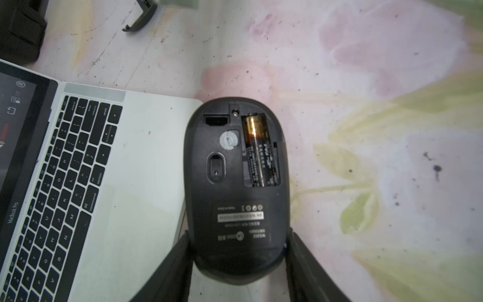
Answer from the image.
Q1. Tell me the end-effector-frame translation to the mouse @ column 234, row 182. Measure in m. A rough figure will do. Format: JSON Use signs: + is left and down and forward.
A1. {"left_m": 0.00, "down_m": -0.03, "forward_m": 0.01}

